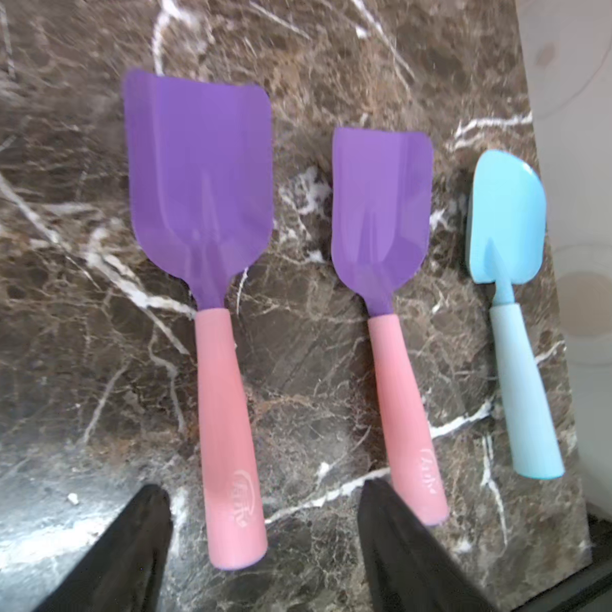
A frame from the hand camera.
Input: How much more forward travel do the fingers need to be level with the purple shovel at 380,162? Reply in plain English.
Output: Only counting the approach direction, the purple shovel at 380,162 is forward of the fingertip plane by 142 millimetres.
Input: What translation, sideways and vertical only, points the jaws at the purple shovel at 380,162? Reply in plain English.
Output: The alignment correction needed for the purple shovel at 380,162 in the end effector's frame is 63 millimetres to the right and 69 millimetres up.
